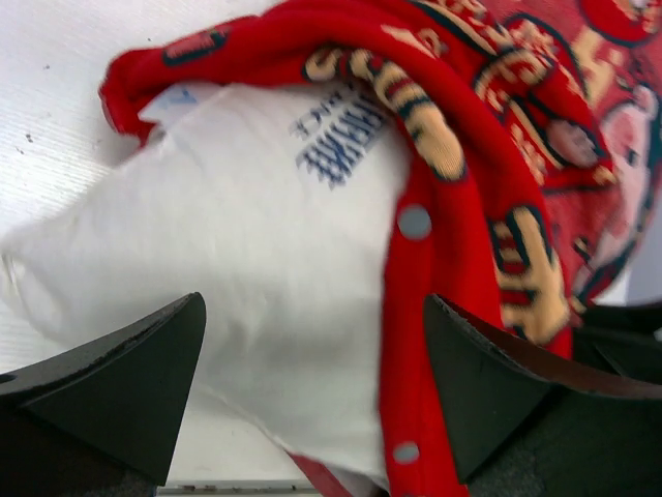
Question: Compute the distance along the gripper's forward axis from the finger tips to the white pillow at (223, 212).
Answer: 4.8 cm

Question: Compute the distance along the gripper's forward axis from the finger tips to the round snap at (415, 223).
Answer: 3.8 cm

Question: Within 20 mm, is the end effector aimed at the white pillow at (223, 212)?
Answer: no

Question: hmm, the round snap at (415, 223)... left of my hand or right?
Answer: right

